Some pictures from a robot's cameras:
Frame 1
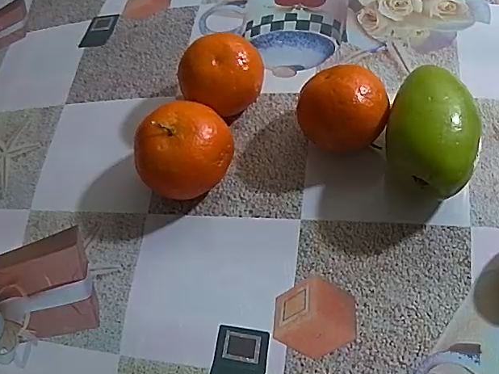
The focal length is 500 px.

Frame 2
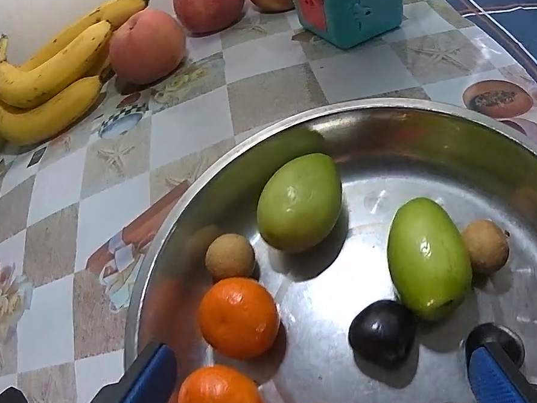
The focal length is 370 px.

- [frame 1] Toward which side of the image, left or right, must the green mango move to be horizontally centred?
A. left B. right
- A
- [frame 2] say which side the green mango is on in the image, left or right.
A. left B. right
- B
